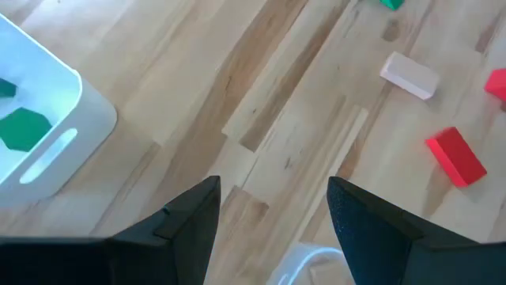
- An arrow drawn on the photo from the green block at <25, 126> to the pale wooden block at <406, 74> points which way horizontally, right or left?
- Right.
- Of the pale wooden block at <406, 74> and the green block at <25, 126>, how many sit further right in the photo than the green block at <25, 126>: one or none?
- One.
